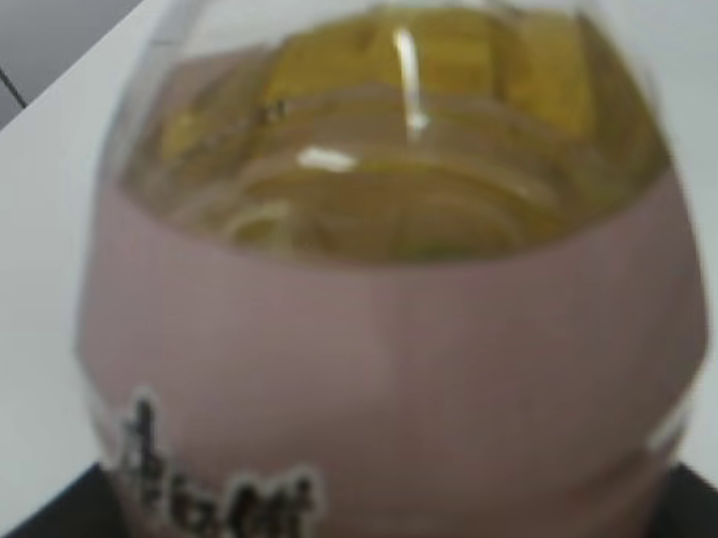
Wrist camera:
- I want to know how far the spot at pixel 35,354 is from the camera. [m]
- Looks like 0.362 m.
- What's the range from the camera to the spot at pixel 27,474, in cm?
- That's 32.5 cm.
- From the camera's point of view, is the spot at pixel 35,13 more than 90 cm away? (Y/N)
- N
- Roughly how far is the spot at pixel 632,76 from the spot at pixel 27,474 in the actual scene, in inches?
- Somewhere around 13.2 in.
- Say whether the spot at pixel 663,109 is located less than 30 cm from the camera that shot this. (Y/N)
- N
